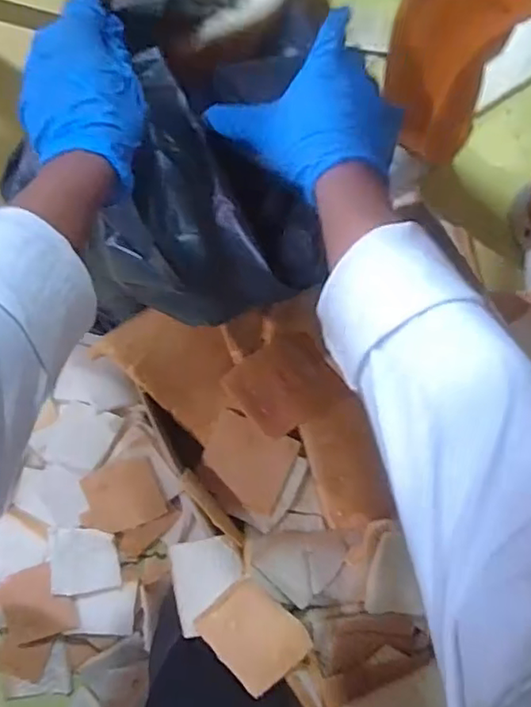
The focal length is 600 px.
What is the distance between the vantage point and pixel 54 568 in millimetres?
793

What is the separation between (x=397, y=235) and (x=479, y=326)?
7.4 centimetres

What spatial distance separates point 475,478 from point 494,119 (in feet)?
3.264

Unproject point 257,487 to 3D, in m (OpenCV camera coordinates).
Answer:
(-0.009, 0.155, 0.677)

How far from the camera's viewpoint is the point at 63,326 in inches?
12.73

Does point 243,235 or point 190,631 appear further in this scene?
point 190,631

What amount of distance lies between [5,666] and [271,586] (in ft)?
1.637

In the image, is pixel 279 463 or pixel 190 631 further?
pixel 279 463

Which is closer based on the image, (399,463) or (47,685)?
(399,463)

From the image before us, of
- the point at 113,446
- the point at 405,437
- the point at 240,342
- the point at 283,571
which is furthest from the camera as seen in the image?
the point at 113,446

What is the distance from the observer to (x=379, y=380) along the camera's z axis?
13.42 inches

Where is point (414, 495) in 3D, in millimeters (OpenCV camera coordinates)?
(79, 76, 319)

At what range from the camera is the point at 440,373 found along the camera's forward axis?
317mm

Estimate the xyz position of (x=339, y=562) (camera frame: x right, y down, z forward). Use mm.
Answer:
(84, 238, 668)

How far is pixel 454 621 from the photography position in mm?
275

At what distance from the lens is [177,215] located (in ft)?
1.474

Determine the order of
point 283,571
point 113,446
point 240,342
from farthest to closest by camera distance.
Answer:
point 113,446 > point 240,342 > point 283,571

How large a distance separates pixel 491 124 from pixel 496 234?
0.199 metres

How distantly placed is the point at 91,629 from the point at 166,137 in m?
0.644

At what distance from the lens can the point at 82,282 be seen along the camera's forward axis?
33.6cm

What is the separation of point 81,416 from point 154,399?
227 millimetres

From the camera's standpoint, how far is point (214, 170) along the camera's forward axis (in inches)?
17.83

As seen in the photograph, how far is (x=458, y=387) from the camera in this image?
0.308 metres
